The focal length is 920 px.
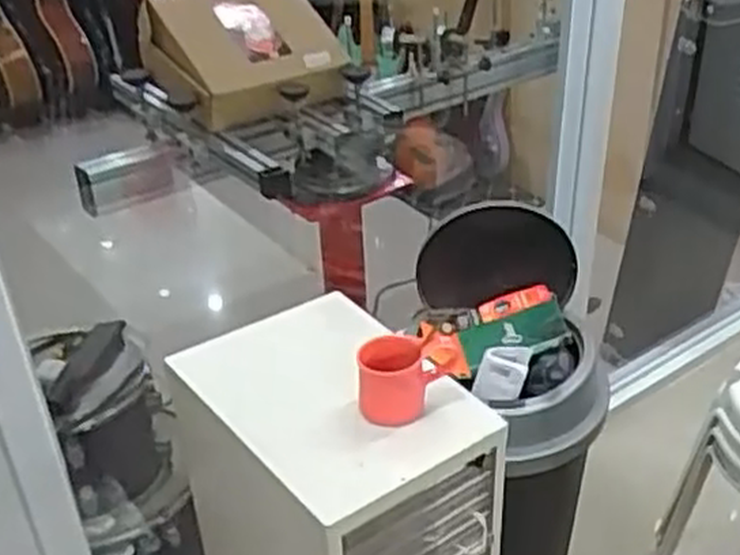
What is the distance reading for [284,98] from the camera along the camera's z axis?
5.500 ft

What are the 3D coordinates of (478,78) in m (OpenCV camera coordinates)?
(0.239, -0.433, 2.020)

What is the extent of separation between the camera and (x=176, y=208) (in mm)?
1803

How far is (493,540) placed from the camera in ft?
4.328

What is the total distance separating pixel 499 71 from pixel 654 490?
1001mm

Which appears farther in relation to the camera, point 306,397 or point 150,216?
point 150,216

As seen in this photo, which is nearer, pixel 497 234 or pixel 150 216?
pixel 497 234

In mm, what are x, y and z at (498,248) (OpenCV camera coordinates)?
(217, -49, 1541)

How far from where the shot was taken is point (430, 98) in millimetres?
1985

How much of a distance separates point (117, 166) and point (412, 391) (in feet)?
2.191

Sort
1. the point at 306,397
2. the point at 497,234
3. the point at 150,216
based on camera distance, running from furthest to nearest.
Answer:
1. the point at 150,216
2. the point at 497,234
3. the point at 306,397

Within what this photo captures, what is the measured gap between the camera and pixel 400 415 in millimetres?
1217

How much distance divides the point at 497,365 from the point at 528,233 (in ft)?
0.797

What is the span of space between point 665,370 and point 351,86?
114.1 cm

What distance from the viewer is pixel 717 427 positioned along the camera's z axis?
60.95 inches

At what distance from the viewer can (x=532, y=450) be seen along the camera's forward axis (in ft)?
4.611

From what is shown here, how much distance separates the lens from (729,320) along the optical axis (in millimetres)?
2549

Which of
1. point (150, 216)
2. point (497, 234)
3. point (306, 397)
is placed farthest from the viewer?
point (150, 216)

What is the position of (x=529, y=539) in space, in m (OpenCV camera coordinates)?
(0.289, 0.478, 1.635)

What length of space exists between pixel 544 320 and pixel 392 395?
387 mm

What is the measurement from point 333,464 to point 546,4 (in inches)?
51.44

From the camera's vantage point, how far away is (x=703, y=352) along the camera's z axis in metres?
2.339
